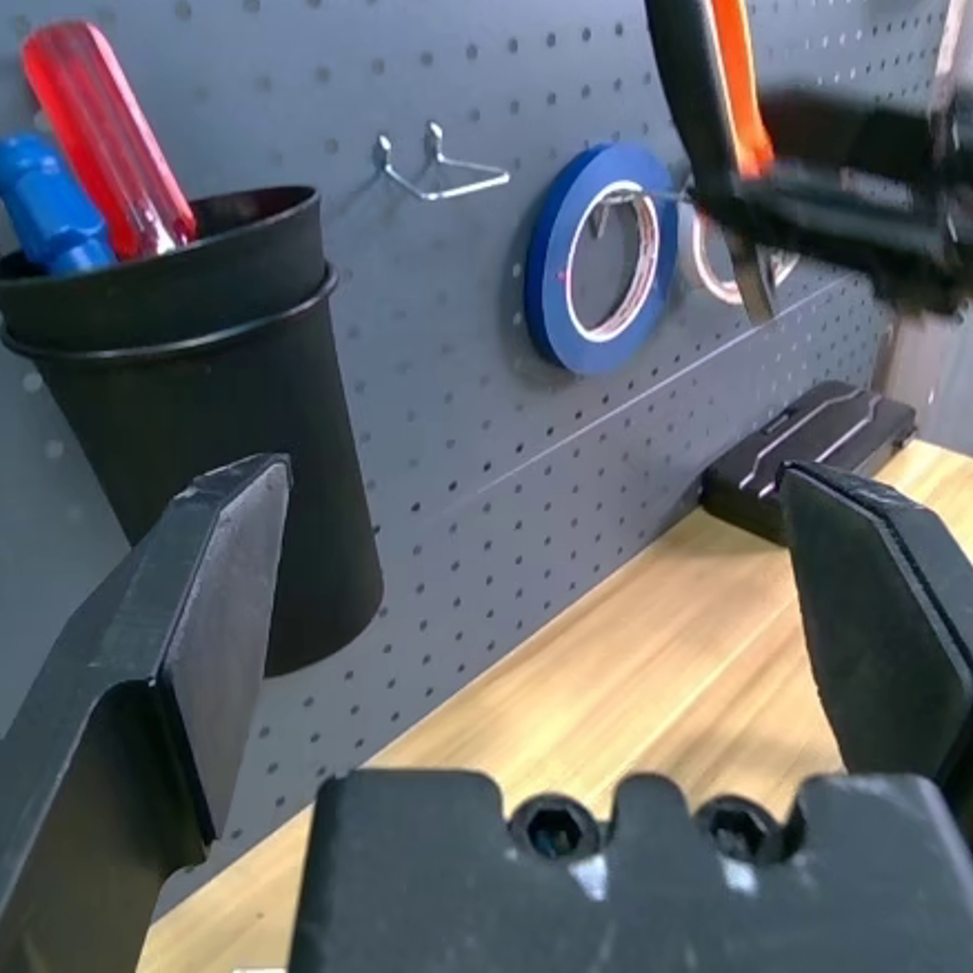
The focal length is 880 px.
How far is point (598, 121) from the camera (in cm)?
42.2
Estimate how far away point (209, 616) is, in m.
0.094
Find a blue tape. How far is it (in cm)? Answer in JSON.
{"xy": [607, 172], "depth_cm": 42.4}
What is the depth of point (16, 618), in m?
0.294
